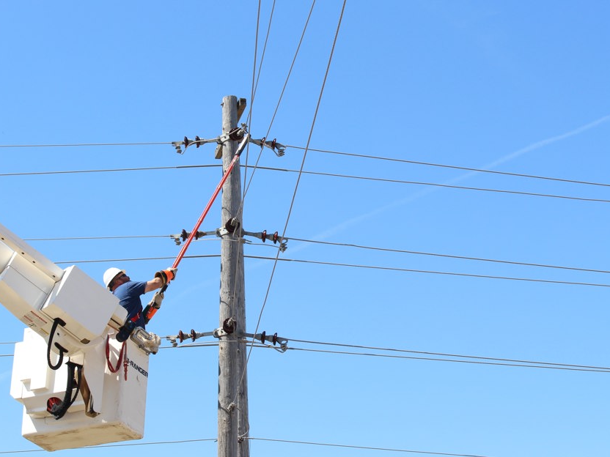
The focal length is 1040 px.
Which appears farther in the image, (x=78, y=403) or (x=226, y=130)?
(x=226, y=130)

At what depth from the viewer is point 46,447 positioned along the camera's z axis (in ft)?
24.7

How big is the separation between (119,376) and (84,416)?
37 cm

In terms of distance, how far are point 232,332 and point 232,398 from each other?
1.90 feet

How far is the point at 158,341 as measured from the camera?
25.4ft

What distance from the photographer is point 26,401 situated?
722cm

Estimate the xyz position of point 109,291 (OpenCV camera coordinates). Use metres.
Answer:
(-1.37, 0.44, 7.22)

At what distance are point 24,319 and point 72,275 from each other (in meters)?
0.47

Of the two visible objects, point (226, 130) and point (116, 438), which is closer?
point (116, 438)

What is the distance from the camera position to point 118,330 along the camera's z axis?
7.39 metres

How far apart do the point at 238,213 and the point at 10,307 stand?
118 inches

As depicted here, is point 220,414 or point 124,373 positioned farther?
point 220,414

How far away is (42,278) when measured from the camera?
23.0 feet

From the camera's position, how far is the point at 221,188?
31.0 feet

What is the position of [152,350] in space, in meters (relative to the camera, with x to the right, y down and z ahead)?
(-1.14, 0.91, 7.68)

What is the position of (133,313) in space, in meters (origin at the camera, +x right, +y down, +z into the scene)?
(-1.27, 0.63, 7.65)

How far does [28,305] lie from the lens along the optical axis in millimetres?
6905

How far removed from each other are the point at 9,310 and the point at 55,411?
2.54 feet

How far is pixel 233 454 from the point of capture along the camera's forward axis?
27.9 feet

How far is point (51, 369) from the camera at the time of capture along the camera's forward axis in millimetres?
7045

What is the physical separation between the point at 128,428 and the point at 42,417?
61 cm
